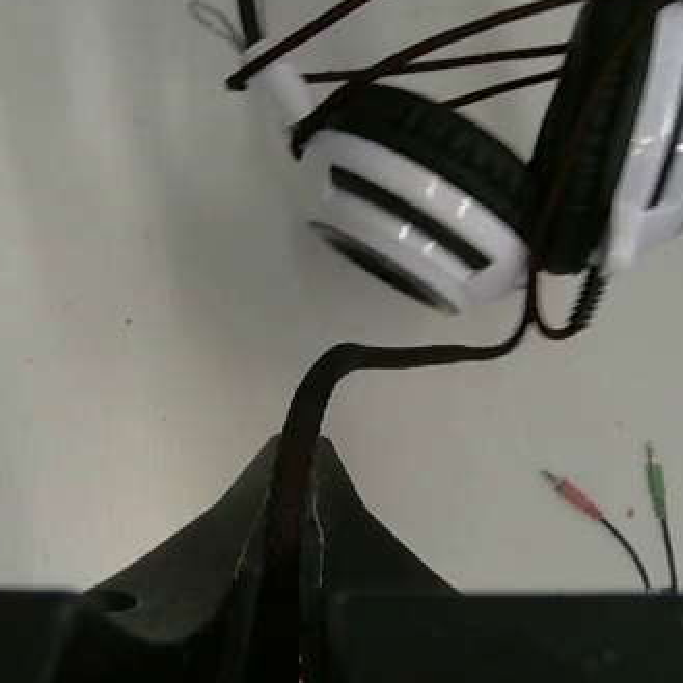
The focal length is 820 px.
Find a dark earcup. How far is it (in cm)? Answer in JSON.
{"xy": [607, 21], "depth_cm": 26.5}
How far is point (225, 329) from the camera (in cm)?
43.7
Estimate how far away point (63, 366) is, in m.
0.404
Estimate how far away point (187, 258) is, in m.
0.437
